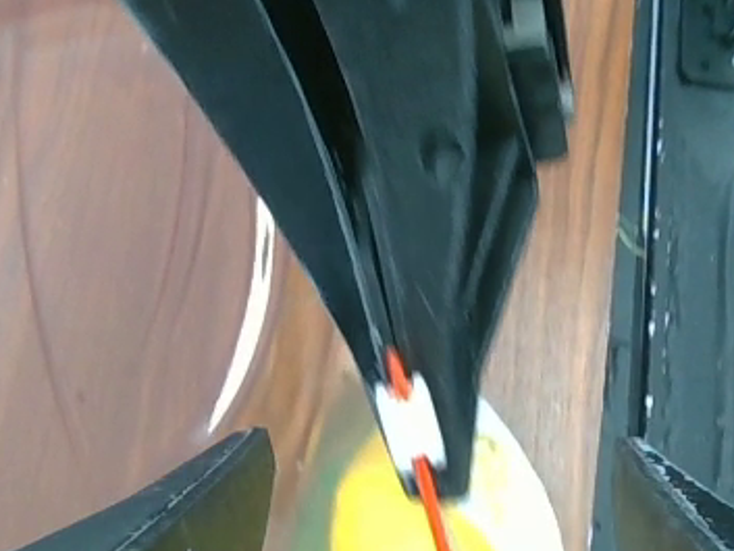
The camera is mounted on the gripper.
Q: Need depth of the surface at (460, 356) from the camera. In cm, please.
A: It's roughly 16.2 centimetres from the lens.
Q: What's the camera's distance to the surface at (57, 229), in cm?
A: Depth: 45.4 centimetres.
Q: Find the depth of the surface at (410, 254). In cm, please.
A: The depth is 14.8 centimetres.
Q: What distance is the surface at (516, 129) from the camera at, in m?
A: I'd estimate 0.170 metres.
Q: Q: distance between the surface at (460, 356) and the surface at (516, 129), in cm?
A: roughly 4.9 centimetres
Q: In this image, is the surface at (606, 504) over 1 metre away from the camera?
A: No
